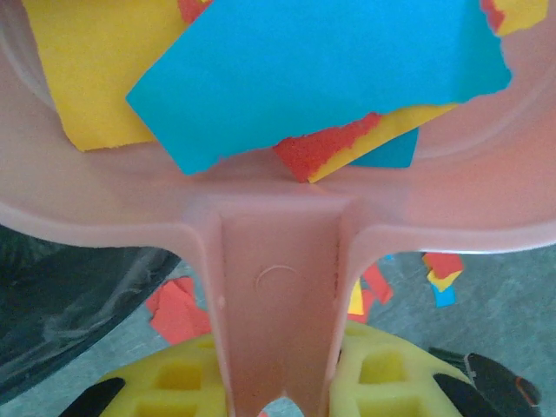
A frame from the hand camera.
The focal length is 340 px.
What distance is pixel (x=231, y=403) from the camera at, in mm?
Around 62 mm

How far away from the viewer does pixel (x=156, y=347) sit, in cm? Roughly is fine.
Around 34 cm

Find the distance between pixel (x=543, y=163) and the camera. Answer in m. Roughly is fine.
Around 0.06 m

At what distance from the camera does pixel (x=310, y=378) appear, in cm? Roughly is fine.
Around 7 cm

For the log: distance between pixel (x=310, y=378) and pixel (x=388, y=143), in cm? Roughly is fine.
Around 5 cm

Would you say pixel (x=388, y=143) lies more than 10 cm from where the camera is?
No

